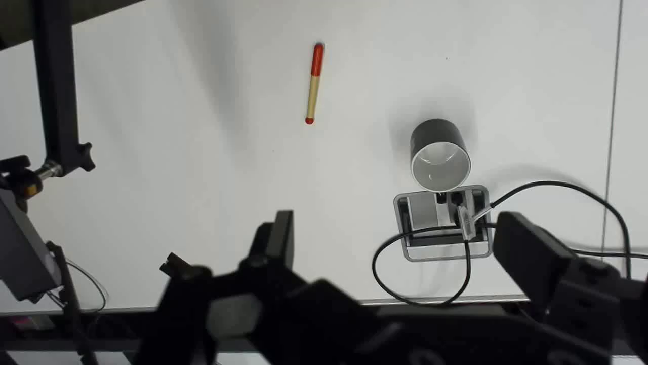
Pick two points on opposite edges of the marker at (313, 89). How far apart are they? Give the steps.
Real size ≈ 13.5 cm
Opposite edges: (309, 124), (319, 42)
Size in pixels = √((319 − 309)² + (124 − 42)²) = 83 px
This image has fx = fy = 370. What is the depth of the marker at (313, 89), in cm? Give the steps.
Depth = focal length × real size / size in pixels = 370 × 13.5 / 83 = 60.2 cm
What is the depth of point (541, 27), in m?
0.51
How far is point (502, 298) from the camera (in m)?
0.75
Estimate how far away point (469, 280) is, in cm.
74.4
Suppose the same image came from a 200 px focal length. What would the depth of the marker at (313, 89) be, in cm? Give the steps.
Depth = focal length × real size / size in pixels = 200 × 13.5 / 83 = 32.5 cm
